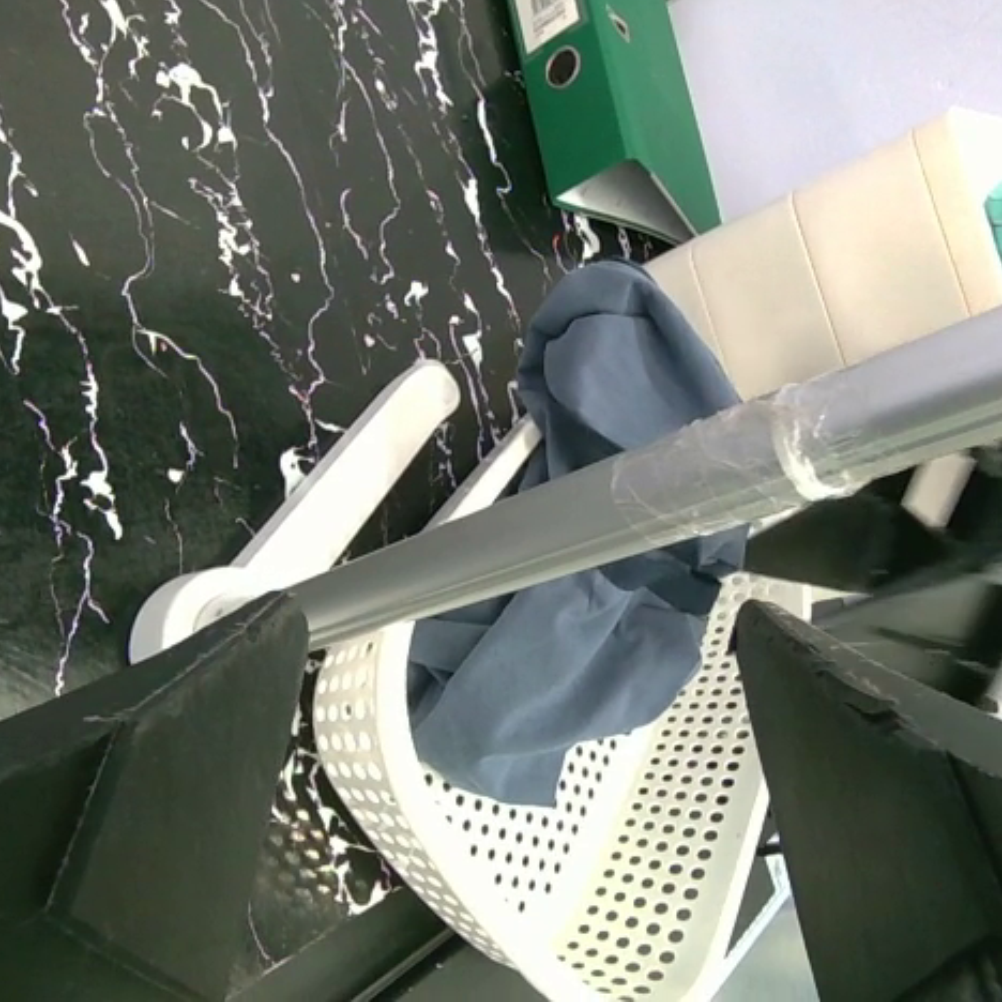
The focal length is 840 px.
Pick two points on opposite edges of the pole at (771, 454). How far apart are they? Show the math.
Actual size ≈ 2.3 cm
Edges: (750, 401), (792, 508)
Size in the image = √((792 − 750)² + (508 − 401)²) = 115 px
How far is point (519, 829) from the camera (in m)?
0.420
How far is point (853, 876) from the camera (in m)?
0.100
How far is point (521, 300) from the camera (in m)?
0.547
